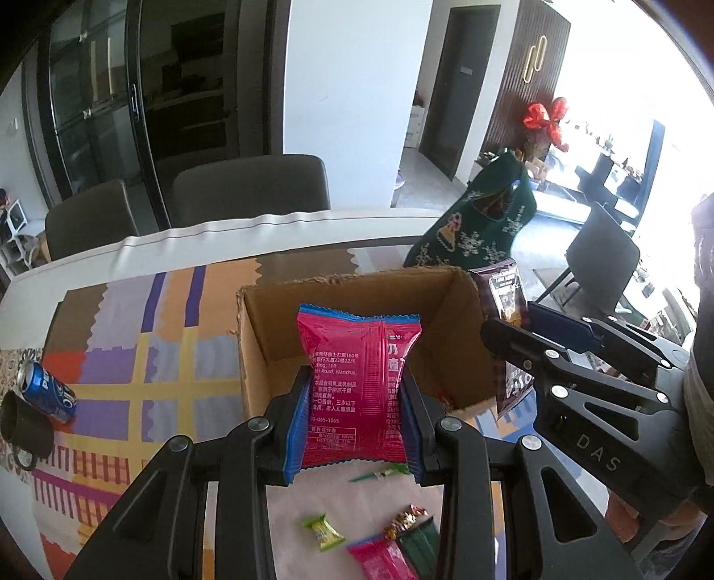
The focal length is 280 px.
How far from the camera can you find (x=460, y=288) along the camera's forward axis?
0.291 m

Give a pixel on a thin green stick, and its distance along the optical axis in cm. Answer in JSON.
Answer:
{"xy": [379, 474], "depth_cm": 27.0}

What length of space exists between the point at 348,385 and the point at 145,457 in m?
0.341

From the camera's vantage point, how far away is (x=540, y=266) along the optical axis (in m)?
1.833

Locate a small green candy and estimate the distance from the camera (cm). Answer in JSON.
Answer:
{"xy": [324, 533], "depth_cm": 21.4}

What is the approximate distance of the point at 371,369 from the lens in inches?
4.17

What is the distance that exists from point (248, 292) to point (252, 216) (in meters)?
0.415

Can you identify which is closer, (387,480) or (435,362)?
(387,480)

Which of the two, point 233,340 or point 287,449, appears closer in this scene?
point 287,449

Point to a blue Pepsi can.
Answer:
(47, 397)

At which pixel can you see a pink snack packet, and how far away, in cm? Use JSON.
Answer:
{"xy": [357, 384], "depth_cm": 10.2}

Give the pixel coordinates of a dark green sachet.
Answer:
(422, 544)

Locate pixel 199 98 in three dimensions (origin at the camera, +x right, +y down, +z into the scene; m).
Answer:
(-1.643, -2.187, 1.959)

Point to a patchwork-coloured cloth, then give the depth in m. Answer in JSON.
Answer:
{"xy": [147, 357], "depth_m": 0.323}

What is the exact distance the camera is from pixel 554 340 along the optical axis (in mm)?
137

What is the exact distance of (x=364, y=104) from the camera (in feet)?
3.343

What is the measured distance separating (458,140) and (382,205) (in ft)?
6.042

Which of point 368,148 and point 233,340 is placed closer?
point 233,340

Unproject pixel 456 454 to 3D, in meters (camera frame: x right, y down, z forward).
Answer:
(0.028, 0.041, 0.063)

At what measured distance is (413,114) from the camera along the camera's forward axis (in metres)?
2.756

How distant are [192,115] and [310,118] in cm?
225.3

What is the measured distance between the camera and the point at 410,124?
286.7 cm

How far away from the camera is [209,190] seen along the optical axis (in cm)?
52.1
